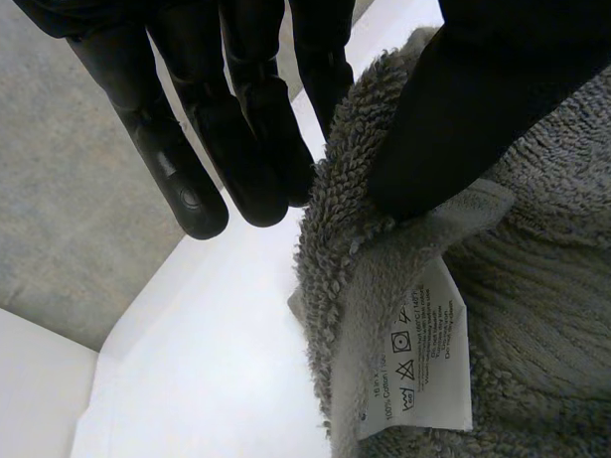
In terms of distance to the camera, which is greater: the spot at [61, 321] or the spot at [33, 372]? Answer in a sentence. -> The spot at [61, 321] is further.
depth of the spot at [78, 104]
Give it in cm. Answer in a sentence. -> It's 51.8cm away.
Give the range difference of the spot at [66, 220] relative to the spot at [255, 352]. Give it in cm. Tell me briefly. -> Around 28.8cm deeper.
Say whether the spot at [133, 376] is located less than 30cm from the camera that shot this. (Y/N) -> N
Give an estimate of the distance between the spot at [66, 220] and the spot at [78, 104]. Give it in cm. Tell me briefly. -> roughly 16.1cm
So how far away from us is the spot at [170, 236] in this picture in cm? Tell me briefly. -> 60.7cm from the camera.
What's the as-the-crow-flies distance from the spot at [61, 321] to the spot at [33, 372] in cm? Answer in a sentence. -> It's about 12.2cm.
